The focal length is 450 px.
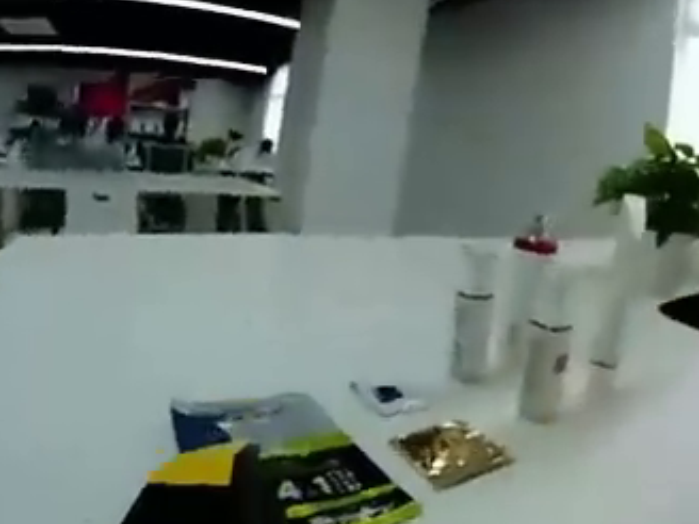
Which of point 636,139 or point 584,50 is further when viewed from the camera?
point 584,50

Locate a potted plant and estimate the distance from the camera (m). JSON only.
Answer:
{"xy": [670, 186], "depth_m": 0.805}

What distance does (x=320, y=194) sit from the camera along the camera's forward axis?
278.0 centimetres

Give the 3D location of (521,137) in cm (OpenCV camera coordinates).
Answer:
(114.0, -85.7, 282.7)

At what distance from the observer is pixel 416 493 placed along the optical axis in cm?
24.8

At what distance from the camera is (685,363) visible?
424 mm

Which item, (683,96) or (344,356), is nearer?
(344,356)

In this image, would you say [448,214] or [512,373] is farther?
[448,214]

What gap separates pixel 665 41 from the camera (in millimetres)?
1848

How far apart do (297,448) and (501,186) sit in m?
2.987

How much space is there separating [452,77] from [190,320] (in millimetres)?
3492

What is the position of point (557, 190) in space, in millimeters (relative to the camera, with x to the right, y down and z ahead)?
(1284, -450, 2578)

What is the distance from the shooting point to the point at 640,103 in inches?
80.19

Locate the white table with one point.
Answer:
(24,344)

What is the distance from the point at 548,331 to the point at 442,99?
3.581 metres

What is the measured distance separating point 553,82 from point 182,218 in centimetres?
367.9

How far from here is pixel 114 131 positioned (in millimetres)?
4112

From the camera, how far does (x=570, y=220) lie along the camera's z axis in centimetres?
249.8

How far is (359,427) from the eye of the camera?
1.055ft

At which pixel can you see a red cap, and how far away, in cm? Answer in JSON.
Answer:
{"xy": [533, 246], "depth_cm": 41.9}
